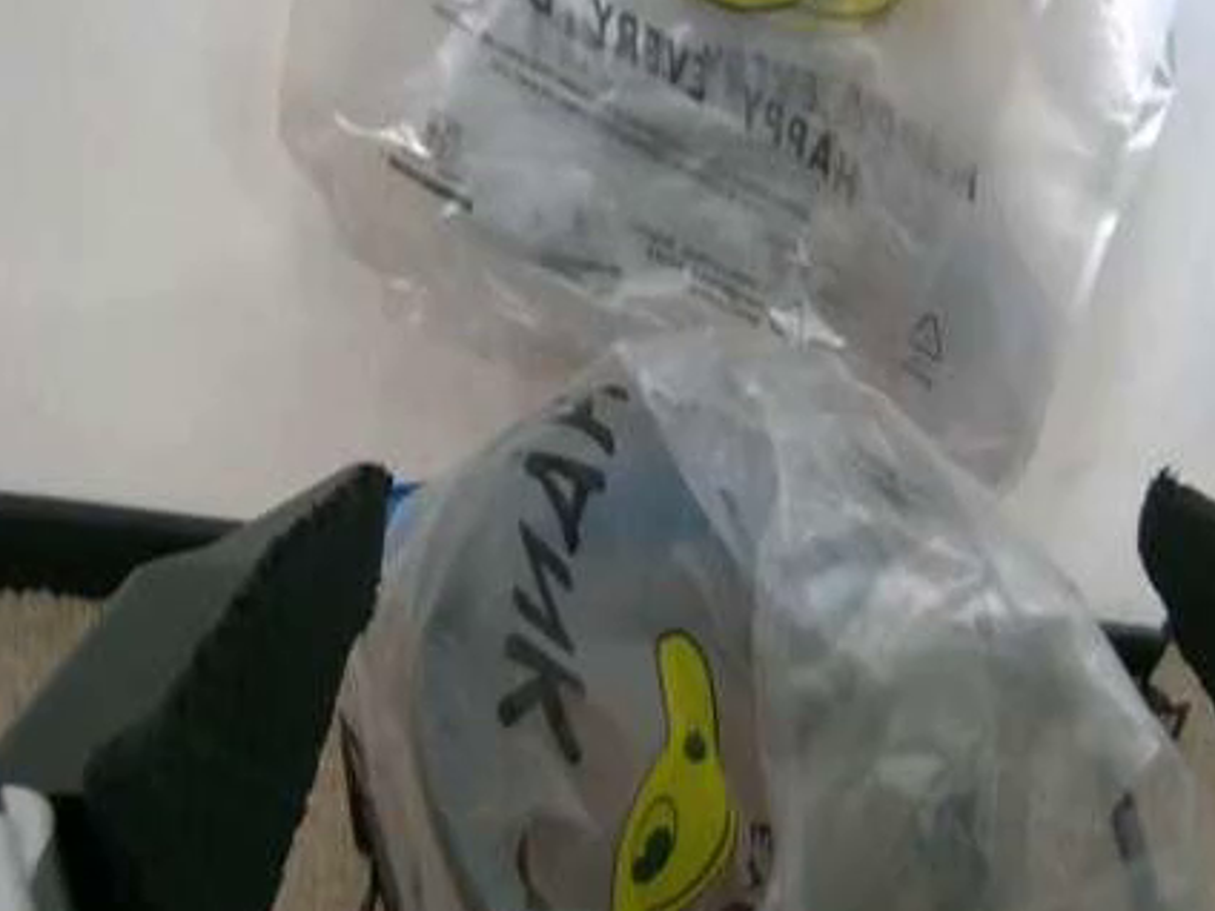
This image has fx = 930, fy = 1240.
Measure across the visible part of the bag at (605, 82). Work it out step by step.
Physical size ≈ 35.4 cm
Opposite edges: (291, 45), (1147, 146)
Size in pixels = √((1147 - 291)² + (146 - 45)²) = 862 px
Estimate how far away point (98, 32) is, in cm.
40.2
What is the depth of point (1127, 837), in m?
0.278
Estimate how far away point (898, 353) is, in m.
0.447
